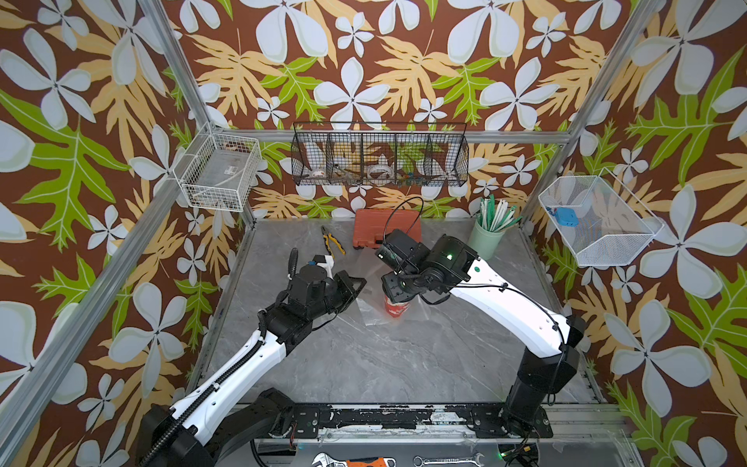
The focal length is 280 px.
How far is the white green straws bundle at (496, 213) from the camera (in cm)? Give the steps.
Edge pixels: (479, 213), (514, 213)
True size ≈ 12.1 cm
Apparent size = 514 - 479 = 35 px
Depth = focal length × true size / apparent size = 280 × 12.1 / 35 = 96.8 cm
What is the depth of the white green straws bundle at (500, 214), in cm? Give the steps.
Edge pixels: (500, 199), (500, 230)
True size ≈ 10.8 cm
Apparent size = 230 - 199 = 31 px
Depth = focal length × true size / apparent size = 280 × 10.8 / 31 = 97.5 cm
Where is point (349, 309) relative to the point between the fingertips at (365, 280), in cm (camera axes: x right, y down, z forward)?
-3.7, 6.7, -4.2
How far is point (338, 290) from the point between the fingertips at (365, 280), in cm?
11.2
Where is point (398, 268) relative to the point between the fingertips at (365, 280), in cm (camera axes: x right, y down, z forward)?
6.6, -4.9, -23.3
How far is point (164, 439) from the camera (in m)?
0.377
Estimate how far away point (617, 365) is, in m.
0.788
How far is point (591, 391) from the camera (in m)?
0.825
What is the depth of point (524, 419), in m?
0.623
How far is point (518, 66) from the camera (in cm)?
80.4
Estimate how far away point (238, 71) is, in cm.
81.4
